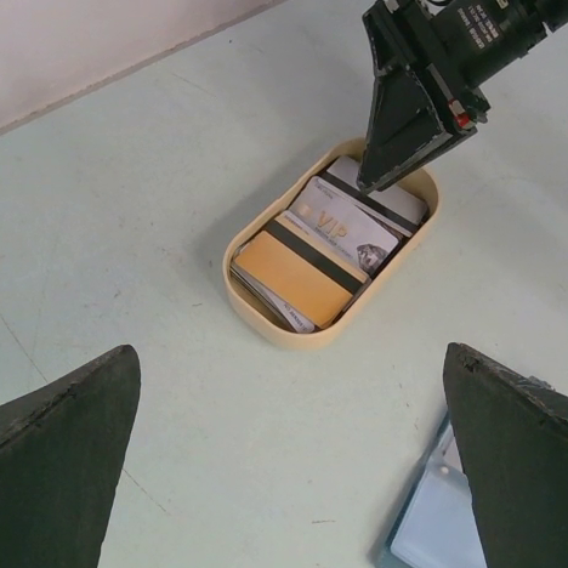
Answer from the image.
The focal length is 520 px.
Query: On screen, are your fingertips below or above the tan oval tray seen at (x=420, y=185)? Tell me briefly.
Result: In the 2D image, the fingertips are below the tan oval tray seen at (x=420, y=185).
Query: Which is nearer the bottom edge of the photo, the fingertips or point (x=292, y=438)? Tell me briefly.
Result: Point (x=292, y=438) is closer to the bottom edge than the fingertips.
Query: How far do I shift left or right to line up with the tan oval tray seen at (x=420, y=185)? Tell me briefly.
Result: It comes to 0.10 m to the right.
